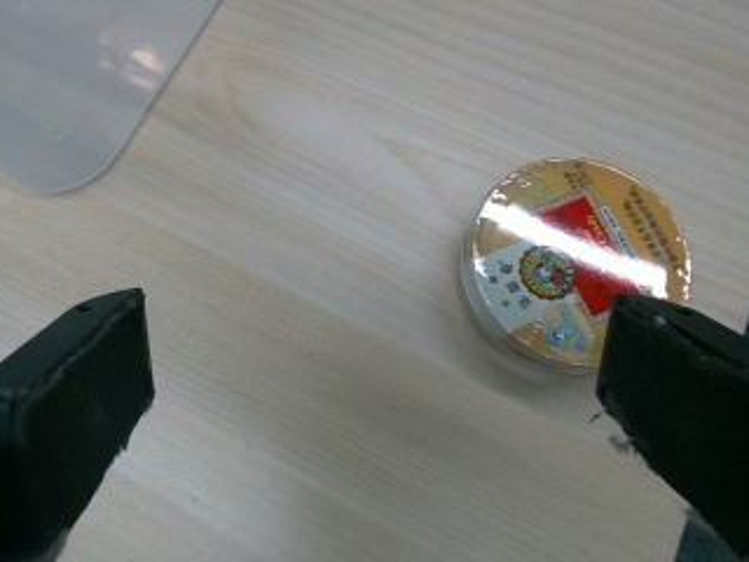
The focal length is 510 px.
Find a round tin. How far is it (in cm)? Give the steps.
Location: (576, 240)
Opposite edges: (481, 322), (657, 194)
Apparent size = √((657 − 481)² + (322 − 194)²) = 218 px
Real size ≈ 7.3 cm
Depth = focal length × real size / apparent size = 510 × 7.3 / 218 = 17.1 cm
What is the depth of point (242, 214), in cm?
19.3
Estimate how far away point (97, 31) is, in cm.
21.4
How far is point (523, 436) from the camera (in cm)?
17.1
